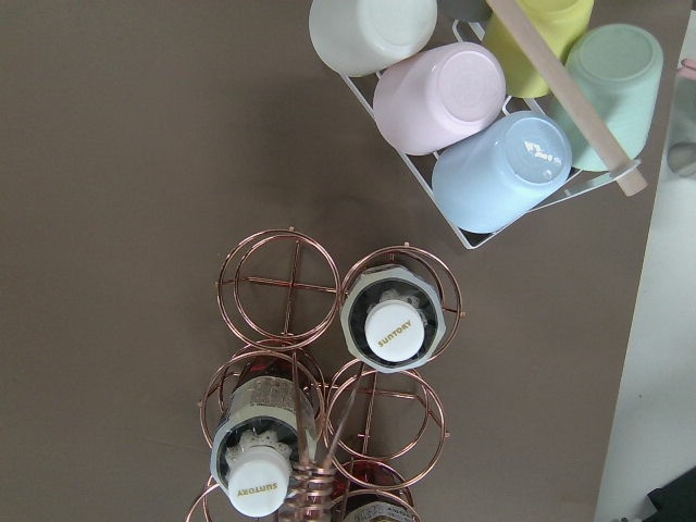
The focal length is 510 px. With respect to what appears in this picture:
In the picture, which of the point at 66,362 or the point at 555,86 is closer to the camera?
the point at 555,86

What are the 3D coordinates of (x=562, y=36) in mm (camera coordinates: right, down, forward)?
(136, -144, 320)

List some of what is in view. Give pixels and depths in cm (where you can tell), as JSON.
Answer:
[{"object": "tea caps", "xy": [258, 479], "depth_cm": 25.4}, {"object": "basket rings", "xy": [272, 283]}]

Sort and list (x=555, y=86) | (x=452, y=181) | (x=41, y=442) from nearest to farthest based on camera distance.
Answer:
(x=555, y=86)
(x=452, y=181)
(x=41, y=442)

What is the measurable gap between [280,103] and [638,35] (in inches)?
11.59

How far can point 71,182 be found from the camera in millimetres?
469

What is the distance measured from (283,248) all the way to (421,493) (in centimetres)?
26.4

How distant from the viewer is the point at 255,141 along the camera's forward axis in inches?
18.72

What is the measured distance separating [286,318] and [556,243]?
0.265 metres

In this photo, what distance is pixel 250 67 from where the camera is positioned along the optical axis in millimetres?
476

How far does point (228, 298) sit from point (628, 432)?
46.4 centimetres

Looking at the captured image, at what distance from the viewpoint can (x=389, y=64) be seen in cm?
35.4

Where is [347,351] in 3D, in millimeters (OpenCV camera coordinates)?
(-1, 83, 476)

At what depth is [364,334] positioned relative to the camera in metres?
0.299

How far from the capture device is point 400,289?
0.300m

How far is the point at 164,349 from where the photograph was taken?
18.50 inches

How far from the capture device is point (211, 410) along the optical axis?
0.469m

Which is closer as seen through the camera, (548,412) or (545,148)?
(545,148)
